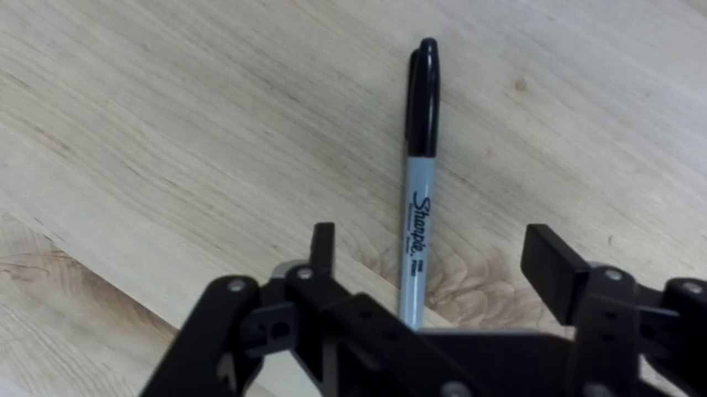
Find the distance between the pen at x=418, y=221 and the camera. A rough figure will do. I'd estimate 0.18 m.
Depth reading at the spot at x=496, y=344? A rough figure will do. Close to 0.09 m.
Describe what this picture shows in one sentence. A grey Sharpie marker with a black cap lies on a light wooden surface, with the black fingers of a gripper at the bottom of the view.
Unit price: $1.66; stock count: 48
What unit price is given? $1.66
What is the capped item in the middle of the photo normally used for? Writing or drawing
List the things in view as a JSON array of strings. ["Sharpie marker", "wooden surface", "black gripper"]
